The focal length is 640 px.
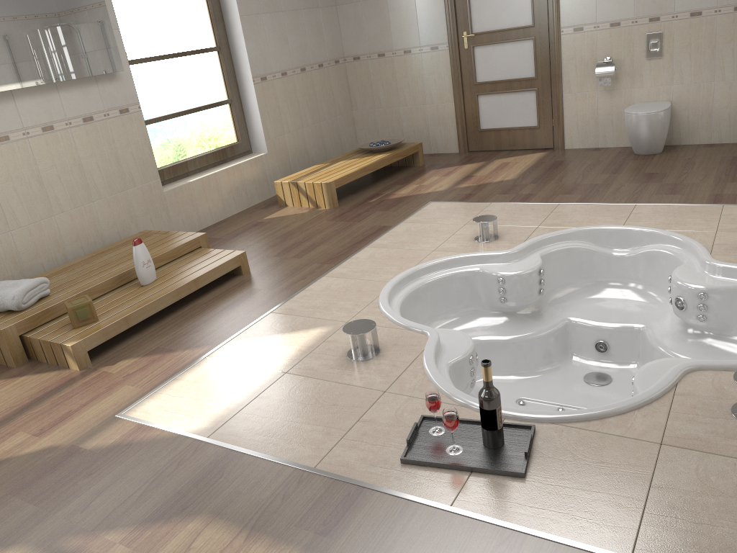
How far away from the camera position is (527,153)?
6059 mm

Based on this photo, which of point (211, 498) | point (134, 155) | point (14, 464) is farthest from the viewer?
point (134, 155)

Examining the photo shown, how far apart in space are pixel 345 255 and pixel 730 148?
3327mm

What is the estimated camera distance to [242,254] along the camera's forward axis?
158 inches

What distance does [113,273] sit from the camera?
3.75 meters

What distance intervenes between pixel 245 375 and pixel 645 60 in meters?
4.43

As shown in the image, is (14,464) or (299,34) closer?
(14,464)

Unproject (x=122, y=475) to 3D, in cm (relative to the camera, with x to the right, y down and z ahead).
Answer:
(-87, 70, 226)

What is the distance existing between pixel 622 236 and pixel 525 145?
8.52ft

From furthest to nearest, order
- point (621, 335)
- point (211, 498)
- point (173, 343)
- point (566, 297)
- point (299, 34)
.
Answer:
point (299, 34), point (566, 297), point (621, 335), point (173, 343), point (211, 498)

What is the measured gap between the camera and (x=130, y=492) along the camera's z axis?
2163 millimetres

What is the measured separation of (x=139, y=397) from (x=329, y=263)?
1.57 metres

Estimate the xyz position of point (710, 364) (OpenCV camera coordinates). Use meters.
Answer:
(1.24, 0.32, 2.32)

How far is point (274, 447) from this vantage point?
89.8 inches

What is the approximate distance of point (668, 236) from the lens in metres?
3.56

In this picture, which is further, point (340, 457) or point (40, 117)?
point (40, 117)

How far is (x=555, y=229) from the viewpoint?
396 centimetres

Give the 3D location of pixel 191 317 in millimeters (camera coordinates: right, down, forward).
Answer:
(-980, 225, 3527)

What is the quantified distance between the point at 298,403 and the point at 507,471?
91cm

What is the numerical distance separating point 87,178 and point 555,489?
3699mm

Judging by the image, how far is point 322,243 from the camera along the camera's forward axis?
14.4ft

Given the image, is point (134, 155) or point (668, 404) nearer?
point (668, 404)

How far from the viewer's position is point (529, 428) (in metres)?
2.15
